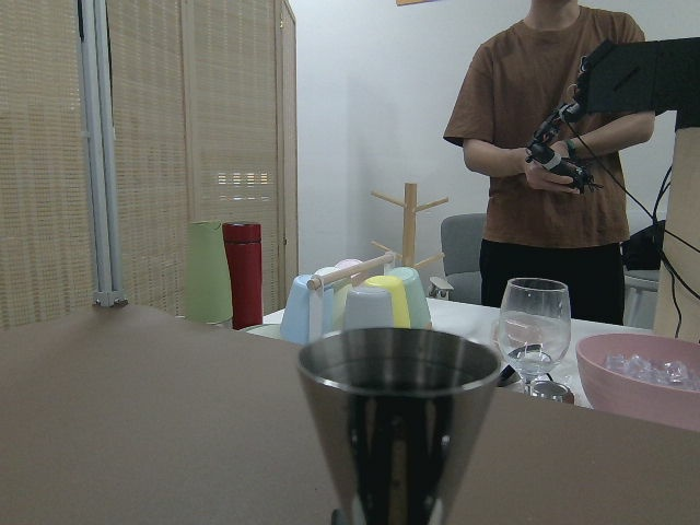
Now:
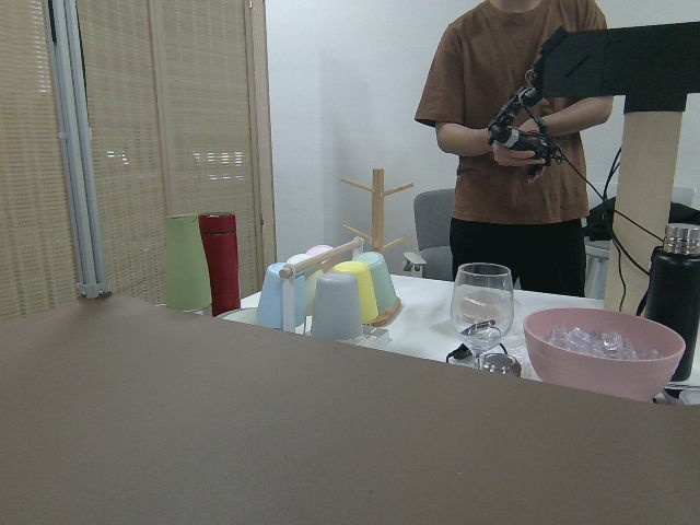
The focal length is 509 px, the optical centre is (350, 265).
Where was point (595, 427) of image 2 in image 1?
[684, 467]
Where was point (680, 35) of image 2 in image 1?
out of view
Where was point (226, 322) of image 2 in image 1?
[251, 335]
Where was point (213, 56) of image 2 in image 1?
[243, 73]
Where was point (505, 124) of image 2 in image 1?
[546, 142]
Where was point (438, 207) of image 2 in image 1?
[465, 231]
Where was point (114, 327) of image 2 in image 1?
[128, 337]
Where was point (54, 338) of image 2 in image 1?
[63, 346]
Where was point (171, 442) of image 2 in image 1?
[183, 465]
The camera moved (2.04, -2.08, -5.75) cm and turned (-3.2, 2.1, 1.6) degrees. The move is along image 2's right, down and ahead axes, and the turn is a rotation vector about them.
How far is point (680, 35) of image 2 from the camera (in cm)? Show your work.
Match in image 1: out of view, so can't triangulate
Depth ≈ 88.9 cm
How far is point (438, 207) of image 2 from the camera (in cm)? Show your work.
Match in image 1: (465, 231)
Lens distortion: small
Without the rotation = (465, 231) rotated by (3.2, -2.1, -1.6) degrees = (445, 200)
Parallax in x = 445 − 438 = 7 px, too small to triangulate
Depth ≈ 217.4 cm
